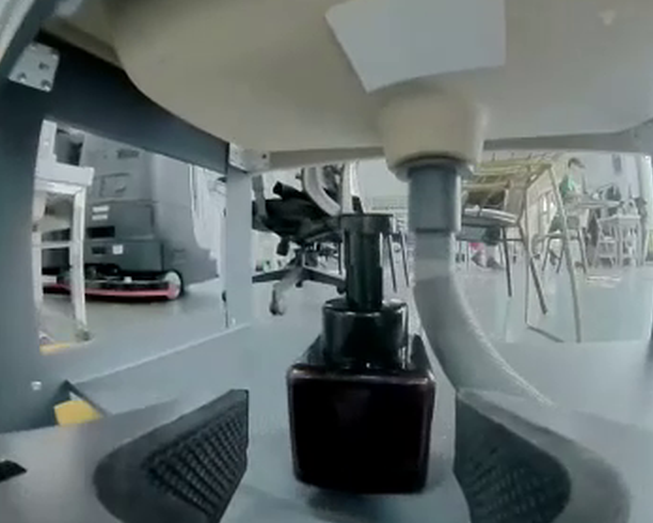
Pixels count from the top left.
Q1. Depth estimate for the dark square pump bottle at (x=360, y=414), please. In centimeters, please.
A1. 10.1 cm

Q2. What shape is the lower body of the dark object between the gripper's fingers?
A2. It is boxy, with a roughly square front and rounded corners.

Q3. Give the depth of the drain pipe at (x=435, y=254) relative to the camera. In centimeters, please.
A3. 18.7 cm

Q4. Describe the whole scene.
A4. The camera looks out from under a pale basin with a grey pipe curving down from it, and a glossy dark bottle stands between two black textured gripper pads. Beyond the frame around it is a bright room with a pale floor, chairs and tables. A large grey machine stands on the left, and a person is visible far off on the right.

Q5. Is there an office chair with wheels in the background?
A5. Yes, a dark chair on a wheeled base stands in the background.

